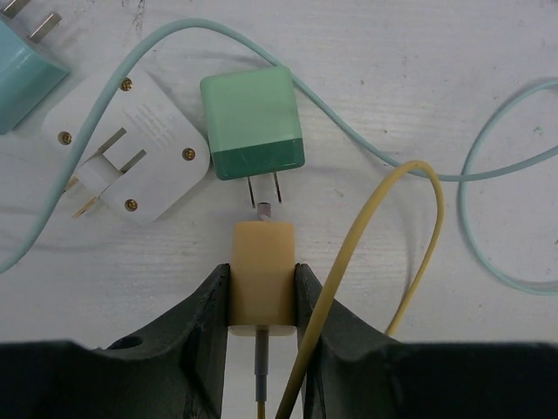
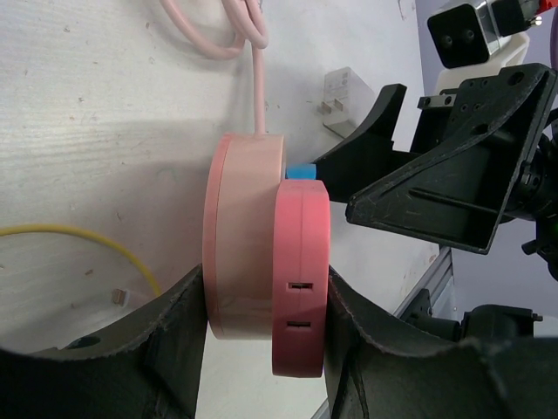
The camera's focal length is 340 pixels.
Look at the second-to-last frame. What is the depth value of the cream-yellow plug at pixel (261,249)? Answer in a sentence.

The estimated depth of the cream-yellow plug at pixel (261,249) from the camera is 0.131m.

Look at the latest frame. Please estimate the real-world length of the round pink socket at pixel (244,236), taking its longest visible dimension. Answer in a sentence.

Based on the photo, the length of the round pink socket at pixel (244,236) is estimated at 0.084m.

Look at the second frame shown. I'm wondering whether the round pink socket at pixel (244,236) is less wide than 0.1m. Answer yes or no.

yes

